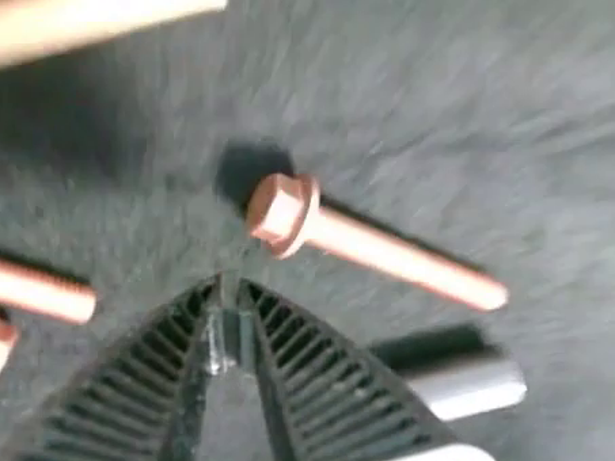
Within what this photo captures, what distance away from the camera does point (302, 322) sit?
0.374 ft

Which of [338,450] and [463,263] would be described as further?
[463,263]

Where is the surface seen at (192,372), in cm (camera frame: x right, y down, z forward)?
(-1.9, 2.4, 10.4)

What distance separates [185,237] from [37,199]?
0.123 ft

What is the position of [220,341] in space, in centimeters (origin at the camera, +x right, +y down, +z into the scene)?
(-1.7, 2.2, 12.1)

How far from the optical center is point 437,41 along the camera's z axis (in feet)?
0.497

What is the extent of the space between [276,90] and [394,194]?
0.045 m

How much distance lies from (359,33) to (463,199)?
0.056 m

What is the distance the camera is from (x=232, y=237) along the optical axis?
0.166 meters

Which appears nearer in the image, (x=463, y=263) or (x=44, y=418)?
(x=44, y=418)

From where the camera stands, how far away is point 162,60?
0.145 m

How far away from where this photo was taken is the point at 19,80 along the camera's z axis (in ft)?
0.464

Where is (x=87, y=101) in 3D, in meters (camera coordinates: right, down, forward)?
(-0.053, -0.031, 0.146)

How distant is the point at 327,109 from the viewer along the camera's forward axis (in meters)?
0.157

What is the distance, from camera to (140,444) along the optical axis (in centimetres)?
8.5

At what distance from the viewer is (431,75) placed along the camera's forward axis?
15.5 centimetres

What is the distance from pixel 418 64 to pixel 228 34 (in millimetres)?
48

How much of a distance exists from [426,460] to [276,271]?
9.7cm

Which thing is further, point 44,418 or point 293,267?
point 293,267

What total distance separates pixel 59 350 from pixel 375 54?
0.380 feet

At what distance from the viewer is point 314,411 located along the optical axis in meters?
0.090
